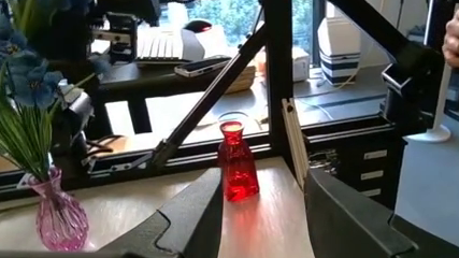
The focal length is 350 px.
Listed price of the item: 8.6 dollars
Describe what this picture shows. A red glass bottle or vase stands on a pale tabletop between two dark gripper fingers, with a pink vase of blue flowers at the left and a black metal frame and cluttered desk behind.
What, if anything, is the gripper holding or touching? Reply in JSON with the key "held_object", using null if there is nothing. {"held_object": null}
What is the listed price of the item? The listed price is 8.6 dollars.
How far is it, along the gripper's heading, from the fingertips to the purple vase at pixel (60, 224) in m? Estimated 0.264 meters.
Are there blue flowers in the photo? Yes, there are blue flowers on the left side.
What planar move lines the claw up with the purple vase at pixel (60, 224), no forward motion in m? 0.228 meters to the left and 0.210 meters down, roughly.
